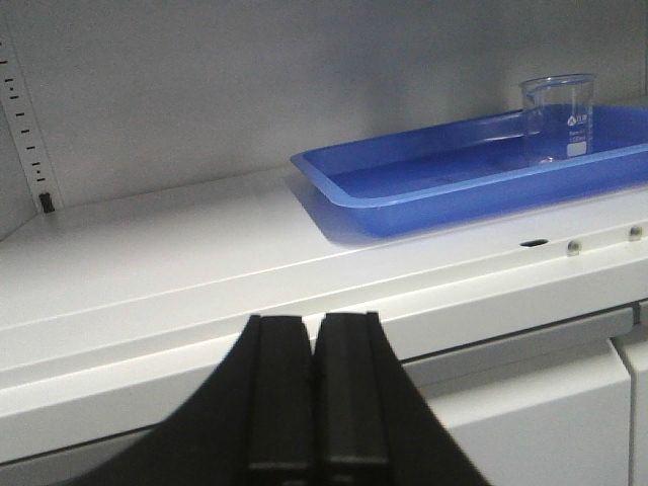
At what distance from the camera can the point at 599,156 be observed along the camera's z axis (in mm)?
341

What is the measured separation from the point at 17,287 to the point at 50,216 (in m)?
0.251

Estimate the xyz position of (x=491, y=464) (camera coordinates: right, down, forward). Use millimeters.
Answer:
(101, 139, 288)

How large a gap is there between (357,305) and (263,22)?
46.3 centimetres

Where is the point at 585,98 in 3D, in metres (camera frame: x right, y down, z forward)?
(0.221, -0.100, 0.410)

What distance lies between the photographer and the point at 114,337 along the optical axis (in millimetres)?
268

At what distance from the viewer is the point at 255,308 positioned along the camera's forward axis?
0.276 metres

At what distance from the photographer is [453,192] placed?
323 mm

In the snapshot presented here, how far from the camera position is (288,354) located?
0.095m

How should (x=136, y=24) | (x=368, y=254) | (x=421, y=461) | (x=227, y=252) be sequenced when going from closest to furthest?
(x=421, y=461), (x=368, y=254), (x=227, y=252), (x=136, y=24)

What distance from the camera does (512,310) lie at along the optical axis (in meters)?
0.269

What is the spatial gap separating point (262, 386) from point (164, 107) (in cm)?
59.3

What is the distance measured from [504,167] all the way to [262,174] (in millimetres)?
296

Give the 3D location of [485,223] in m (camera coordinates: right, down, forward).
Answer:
(0.116, 0.001, 0.340)

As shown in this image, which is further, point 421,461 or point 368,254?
point 368,254

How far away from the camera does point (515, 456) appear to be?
290mm

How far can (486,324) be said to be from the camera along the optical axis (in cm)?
26.9

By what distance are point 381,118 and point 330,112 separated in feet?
0.234

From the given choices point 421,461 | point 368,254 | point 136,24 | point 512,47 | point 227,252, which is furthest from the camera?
point 512,47

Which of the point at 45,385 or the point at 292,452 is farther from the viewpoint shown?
the point at 45,385

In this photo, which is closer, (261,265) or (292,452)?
(292,452)

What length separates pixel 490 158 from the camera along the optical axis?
1.667 ft
